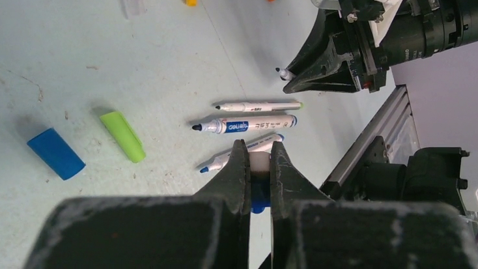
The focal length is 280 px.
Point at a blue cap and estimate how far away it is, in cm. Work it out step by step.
Location: (47, 144)
Edge pixels: (38, 135), (76, 172)
Apparent span = sqrt((76 - 38)**2 + (172 - 135)**2) = 53 px
True span ~ 3.1 cm
Distance from the camera = focal length * true span / apparent span = 280 * 3.1 / 53 = 16.4 cm
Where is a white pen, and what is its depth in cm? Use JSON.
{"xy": [245, 106], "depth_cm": 29.5}
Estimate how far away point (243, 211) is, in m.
0.067
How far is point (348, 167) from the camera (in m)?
0.430
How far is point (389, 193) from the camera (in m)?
0.412
